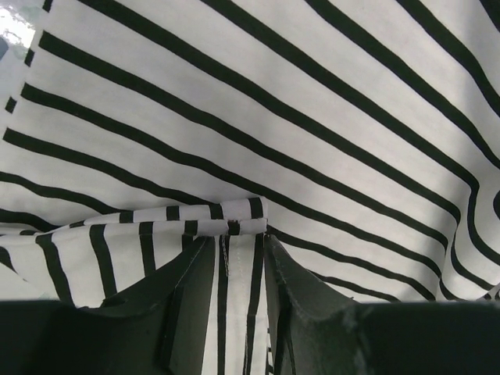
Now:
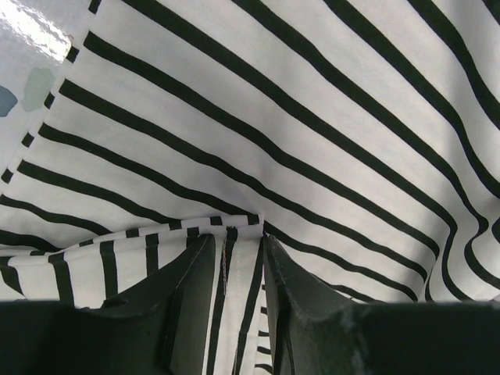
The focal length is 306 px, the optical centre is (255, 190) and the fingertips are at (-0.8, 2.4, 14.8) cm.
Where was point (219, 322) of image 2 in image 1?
[225, 307]
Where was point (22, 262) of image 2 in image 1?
[11, 242]
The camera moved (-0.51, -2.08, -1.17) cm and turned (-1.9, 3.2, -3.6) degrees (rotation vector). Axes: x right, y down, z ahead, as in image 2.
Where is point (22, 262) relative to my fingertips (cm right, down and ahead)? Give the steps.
Same point in image 1: (11, 242)
Lens distortion: small
With the camera's turn undone = (11, 242) rotated by (1.9, -3.2, 3.6) degrees = (-20, 217)
Shift in y = 217 - 262 = -45 px
Pixels from centre = 217 - 190 = 27 px
Depth = (focal length * move down - pixels from centre * move ahead) / shift = (306 * (-2.08) - 27 * (-1.17)) / (-45) = (-636.48 - (-31.59)) / (-45) = -604.89 / (-45) = 13.4 cm
Right of the camera ~ -10.4 cm
Down from the camera ~ 3.2 cm
Offset = (right, down, depth) - fingertips = (-10.4, 3.2, 13.4) - (-0.8, 2.4, 14.8) = (-9.6, 0.8, -1.4) cm
Between the fingers? no
